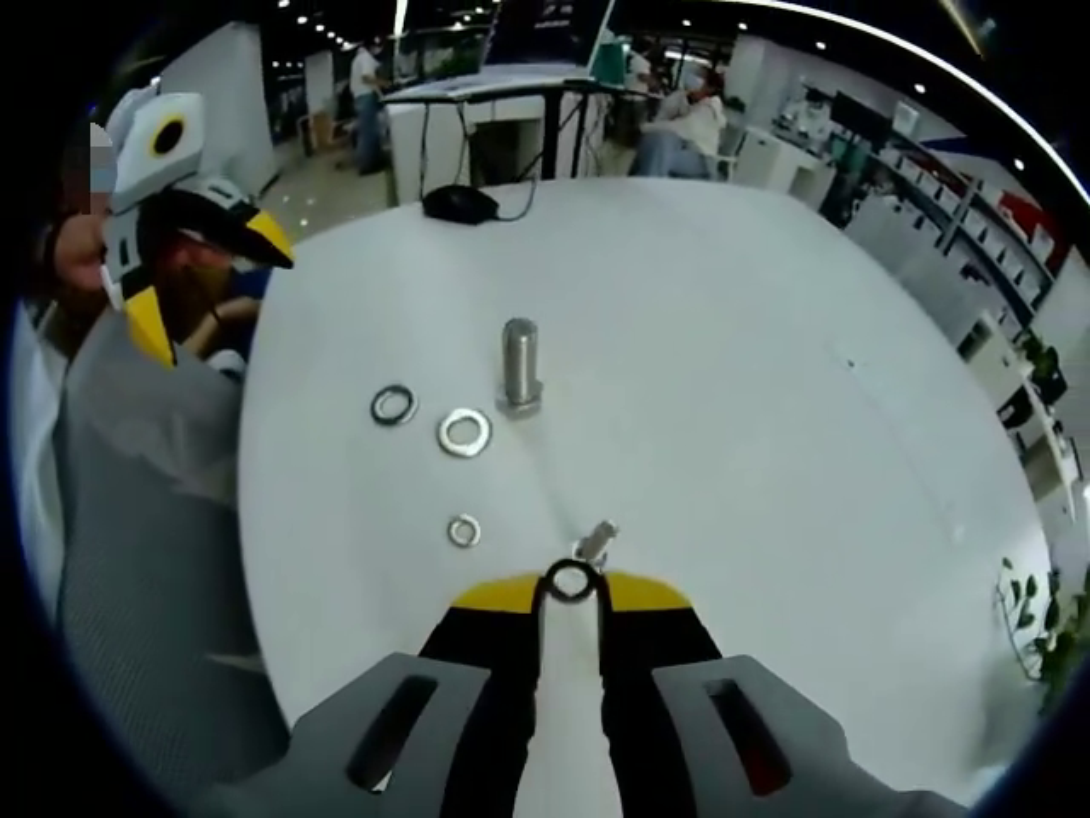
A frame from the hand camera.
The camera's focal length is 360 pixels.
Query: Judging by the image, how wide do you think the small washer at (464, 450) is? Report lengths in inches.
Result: roughly 1.3 in
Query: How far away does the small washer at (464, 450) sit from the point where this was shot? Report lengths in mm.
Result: 221 mm from the camera.
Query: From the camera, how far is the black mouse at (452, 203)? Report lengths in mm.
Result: 383 mm, roughly.
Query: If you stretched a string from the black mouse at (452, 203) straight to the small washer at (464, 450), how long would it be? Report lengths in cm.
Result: 33.7 cm or so.
